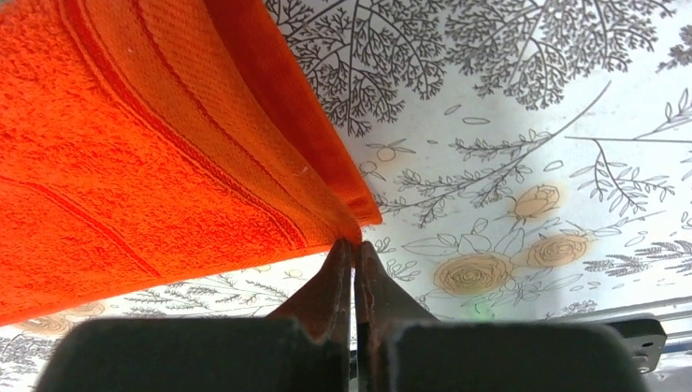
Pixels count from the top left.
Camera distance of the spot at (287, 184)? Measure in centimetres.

Maybe 13.4 cm.

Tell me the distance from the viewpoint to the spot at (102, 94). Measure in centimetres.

About 11.1 cm.

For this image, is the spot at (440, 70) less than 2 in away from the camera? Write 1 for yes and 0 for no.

0

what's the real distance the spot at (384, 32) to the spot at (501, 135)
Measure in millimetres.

Somewhere around 56 mm.

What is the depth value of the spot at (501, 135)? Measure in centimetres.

Roughly 14.0 cm from the viewpoint.

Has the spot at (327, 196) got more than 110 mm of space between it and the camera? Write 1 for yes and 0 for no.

1

